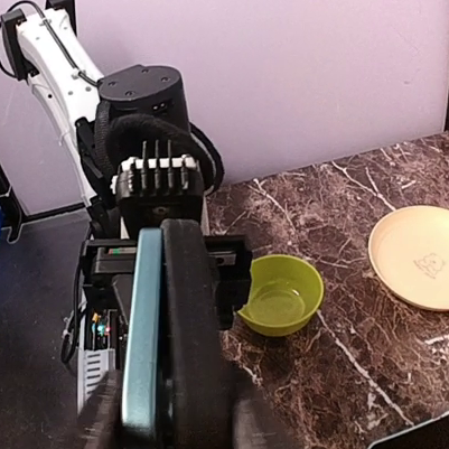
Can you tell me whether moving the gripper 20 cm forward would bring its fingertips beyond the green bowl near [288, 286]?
nope

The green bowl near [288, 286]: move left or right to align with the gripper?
left

